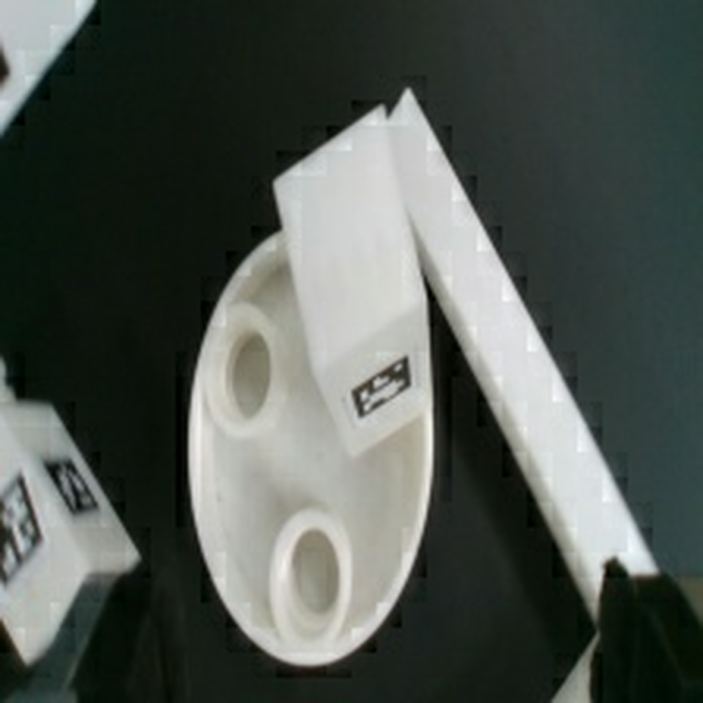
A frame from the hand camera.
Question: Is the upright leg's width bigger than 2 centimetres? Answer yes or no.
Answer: yes

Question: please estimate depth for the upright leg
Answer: approx. 14.2 centimetres

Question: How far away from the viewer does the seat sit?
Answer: approx. 22.3 centimetres

